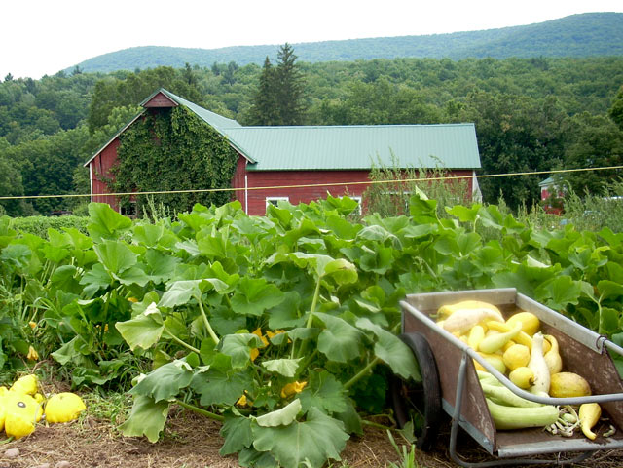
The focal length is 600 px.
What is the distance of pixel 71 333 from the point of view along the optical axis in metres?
3.03

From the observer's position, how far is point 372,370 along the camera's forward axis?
251cm

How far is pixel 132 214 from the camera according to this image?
91.1 feet

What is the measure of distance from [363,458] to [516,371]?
622mm

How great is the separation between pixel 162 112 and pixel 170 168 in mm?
2633

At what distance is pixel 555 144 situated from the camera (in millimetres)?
48594

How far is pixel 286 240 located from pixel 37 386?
131cm

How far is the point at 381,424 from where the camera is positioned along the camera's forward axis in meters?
2.43

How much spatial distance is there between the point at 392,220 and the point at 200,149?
2505 centimetres

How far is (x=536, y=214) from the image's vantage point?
22.2 ft

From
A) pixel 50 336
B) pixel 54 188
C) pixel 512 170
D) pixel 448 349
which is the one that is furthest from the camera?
pixel 54 188

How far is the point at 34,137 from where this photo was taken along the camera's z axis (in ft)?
254

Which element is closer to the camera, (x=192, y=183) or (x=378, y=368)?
(x=378, y=368)

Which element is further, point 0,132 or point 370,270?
point 0,132

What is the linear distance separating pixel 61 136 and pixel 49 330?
72515 mm

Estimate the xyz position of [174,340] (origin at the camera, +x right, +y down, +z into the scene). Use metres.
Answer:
(-0.58, 0.45, 2.54)

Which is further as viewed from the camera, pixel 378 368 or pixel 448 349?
pixel 378 368

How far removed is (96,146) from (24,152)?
1504cm

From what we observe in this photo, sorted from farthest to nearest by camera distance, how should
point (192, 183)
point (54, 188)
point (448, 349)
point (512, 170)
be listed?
point (54, 188)
point (512, 170)
point (192, 183)
point (448, 349)

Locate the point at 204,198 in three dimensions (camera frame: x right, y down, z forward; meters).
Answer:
(-4.86, -1.62, 27.31)

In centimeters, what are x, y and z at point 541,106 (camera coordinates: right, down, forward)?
(1895, -1045, 4931)

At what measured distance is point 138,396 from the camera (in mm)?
2250

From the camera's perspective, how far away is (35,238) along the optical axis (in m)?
3.28
